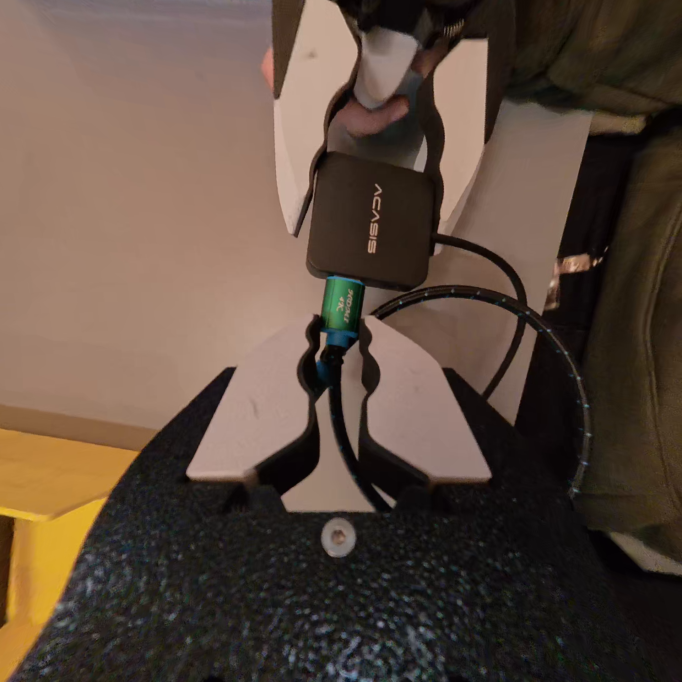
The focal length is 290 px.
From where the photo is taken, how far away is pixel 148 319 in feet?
0.84

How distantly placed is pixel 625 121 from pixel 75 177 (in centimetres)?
46.0

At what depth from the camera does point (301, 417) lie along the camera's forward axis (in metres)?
0.08

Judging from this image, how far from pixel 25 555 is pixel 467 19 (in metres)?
0.52

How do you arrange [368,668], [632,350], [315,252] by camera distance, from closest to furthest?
[368,668]
[315,252]
[632,350]

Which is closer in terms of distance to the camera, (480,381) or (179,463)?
(179,463)

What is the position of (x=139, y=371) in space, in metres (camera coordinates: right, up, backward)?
(-0.182, -0.027, -0.258)

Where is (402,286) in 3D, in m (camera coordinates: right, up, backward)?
(0.030, 0.027, -0.141)

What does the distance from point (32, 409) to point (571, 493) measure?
0.42 metres

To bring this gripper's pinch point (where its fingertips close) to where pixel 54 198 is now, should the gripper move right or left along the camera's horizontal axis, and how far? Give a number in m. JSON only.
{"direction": "left", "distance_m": 0.254}

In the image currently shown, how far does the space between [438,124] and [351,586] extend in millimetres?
178

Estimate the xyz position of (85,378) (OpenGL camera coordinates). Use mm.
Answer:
(-234, -34, -261)

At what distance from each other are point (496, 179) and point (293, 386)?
0.820 feet

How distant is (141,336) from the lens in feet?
0.84

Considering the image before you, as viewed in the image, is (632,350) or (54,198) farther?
(54,198)

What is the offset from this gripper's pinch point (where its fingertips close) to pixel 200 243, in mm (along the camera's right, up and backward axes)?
(-121, 74, -106)

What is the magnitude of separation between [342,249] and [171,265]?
19.1 centimetres

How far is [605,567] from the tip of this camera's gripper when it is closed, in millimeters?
359

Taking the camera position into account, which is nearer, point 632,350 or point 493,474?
point 493,474

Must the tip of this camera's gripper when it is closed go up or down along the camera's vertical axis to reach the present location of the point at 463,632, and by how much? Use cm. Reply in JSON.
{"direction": "down", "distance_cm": 5.1}

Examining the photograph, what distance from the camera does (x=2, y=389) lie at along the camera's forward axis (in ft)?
0.87

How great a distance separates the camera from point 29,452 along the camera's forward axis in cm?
23.0

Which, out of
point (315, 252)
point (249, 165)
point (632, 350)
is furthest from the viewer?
point (249, 165)

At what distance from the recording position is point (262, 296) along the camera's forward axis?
24.9 cm

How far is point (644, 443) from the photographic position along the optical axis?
0.640 feet

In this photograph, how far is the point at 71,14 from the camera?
24.3 centimetres

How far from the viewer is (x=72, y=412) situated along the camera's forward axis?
264 mm
